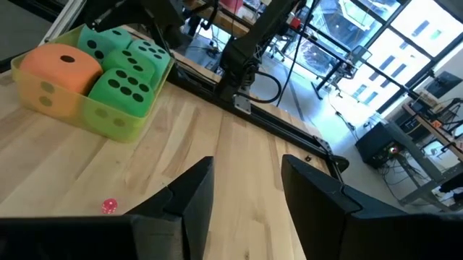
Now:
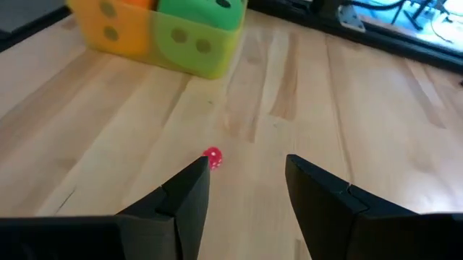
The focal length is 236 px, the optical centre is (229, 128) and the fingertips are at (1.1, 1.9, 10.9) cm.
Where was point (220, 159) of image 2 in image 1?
[115, 207]
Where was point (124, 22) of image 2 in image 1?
[58, 97]
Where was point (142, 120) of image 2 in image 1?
[59, 173]
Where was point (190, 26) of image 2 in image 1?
[110, 110]
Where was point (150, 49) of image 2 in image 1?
[77, 117]
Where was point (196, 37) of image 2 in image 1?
[114, 116]
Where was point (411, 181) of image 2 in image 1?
[246, 228]
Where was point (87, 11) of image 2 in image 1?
[29, 84]
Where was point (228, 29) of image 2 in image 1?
[139, 116]
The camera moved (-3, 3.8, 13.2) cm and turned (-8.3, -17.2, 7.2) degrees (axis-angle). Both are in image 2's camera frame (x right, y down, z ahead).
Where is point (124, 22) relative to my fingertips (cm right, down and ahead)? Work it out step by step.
In image 1: (58, 97)
Lens distortion: small
With the camera's turn undone = (58, 97) rotated by (8.3, 17.2, -7.2) degrees = (143, 84)
Parallax in y = 84 - 22 = 62 px
Pixels from centre = 84 - 128 = -44 px
Depth = (focal length * move down - pixels from centre * move ahead) / parallax = (236 * 3.8 - (-44) * 13.2) / 62 = (896.8 - (-580.8)) / 62 = 1477.6 / 62 = 23.8 cm
Right of the camera ~ -10.8 cm
Down from the camera ~ -10.9 cm
From the fingertips = (right, down, depth) - fingertips = (-10.8, -10.9, 23.8) - (1.1, 1.9, 10.9) = (-11.9, -12.8, 12.9) cm
Would closing now pinch that exact spot? no
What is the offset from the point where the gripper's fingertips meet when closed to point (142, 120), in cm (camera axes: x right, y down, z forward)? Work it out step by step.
In image 1: (59, 173)
Lens distortion: small
With the camera's turn undone = (59, 173) rotated by (8.3, 17.2, -7.2) degrees = (155, 148)
Parallax in y = 148 - 120 = 28 px
Pixels from centre = 148 - 128 = 20 px
Depth = (focal length * move down - pixels from centre * move ahead) / parallax = (236 * 3.8 - 20 * 13.2) / 28 = (896.8 - 264) / 28 = 632.8 / 28 = 22.6 cm
Right of the camera = (x - centre x) * depth / focal length = (142 - 229) * 22.6 / 236 = -8.3 cm
Down from the camera = (y - centre y) * depth / focal length = (120 - 128) * 22.6 / 236 = -0.8 cm
From the fingertips = (right, down, depth) - fingertips = (-8.3, -0.8, 22.6) - (1.1, 1.9, 10.9) = (-9.4, -2.7, 11.7) cm
Would closing now pinch that exact spot? no
